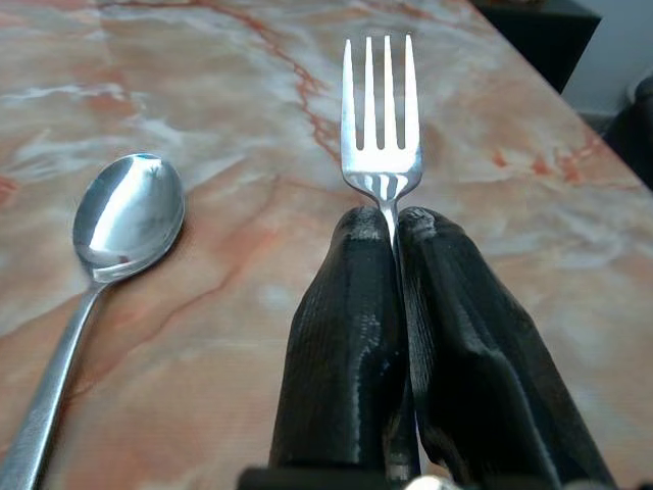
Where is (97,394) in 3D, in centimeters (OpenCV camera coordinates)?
(-7.1, 4.7, 12.8)

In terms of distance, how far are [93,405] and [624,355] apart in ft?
0.609

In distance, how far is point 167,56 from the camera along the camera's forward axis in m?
0.311

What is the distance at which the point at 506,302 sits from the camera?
6.5 centimetres

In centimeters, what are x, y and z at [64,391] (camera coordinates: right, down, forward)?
(-8.0, 4.6, 12.7)

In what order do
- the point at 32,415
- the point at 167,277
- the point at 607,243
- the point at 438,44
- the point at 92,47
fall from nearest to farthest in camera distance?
the point at 32,415
the point at 167,277
the point at 607,243
the point at 92,47
the point at 438,44

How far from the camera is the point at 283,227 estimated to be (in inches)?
7.38

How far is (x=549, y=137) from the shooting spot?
0.884 feet

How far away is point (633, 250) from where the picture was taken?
197 millimetres

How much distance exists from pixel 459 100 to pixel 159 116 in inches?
8.05

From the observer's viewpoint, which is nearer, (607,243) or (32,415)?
(32,415)

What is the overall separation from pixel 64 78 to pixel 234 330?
0.772 ft

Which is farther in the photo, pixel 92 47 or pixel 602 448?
pixel 92 47

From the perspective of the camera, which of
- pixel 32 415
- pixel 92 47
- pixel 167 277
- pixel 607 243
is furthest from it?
pixel 92 47

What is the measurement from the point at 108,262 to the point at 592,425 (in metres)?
0.175

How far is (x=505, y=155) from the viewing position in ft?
0.814

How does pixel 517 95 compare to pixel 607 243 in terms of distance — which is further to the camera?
pixel 517 95

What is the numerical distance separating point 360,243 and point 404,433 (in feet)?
0.110

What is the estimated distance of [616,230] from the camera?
0.207 meters

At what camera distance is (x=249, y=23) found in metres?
0.373

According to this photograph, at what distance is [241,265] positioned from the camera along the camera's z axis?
16.9 cm

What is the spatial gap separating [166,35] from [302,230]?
0.843 feet

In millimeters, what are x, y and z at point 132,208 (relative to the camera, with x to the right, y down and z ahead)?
(-75, -13, 160)
